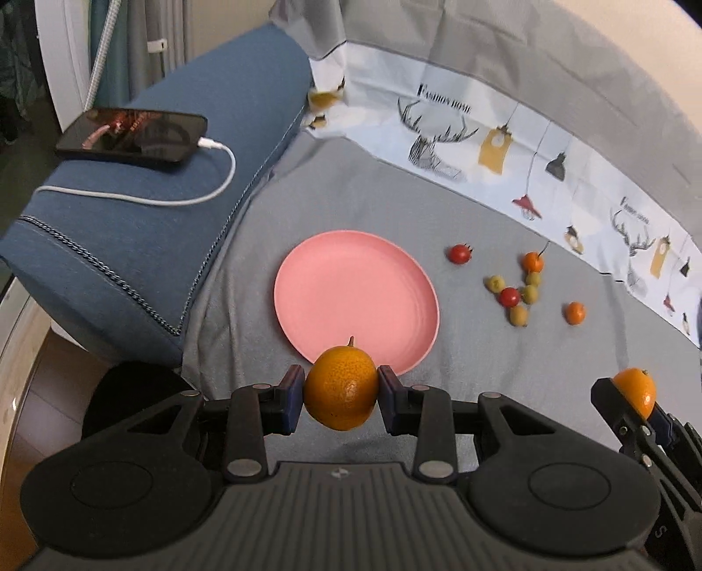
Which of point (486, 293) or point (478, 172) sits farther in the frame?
point (478, 172)

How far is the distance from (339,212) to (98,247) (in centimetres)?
33.3

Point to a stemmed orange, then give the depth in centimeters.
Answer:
(340, 387), 13.1 centimeters

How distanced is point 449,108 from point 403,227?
0.32m

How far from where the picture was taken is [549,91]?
0.49 meters

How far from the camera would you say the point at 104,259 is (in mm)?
200

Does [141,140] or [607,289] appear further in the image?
[607,289]

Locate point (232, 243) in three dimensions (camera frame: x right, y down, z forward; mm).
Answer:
(-131, -60, 370)

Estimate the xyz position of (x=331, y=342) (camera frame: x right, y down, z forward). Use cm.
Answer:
(-1.2, 5.4, 35.7)

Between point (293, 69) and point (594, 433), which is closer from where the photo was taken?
point (594, 433)

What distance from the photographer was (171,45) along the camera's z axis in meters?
0.62

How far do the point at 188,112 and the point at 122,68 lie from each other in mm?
519

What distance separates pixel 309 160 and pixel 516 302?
1.276 feet

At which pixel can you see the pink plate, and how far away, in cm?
(356,303), 39.0 cm

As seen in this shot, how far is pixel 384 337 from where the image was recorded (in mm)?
377

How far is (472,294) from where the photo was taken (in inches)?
17.67

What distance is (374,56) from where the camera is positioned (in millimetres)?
526

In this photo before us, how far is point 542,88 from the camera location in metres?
0.49

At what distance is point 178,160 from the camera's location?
239mm
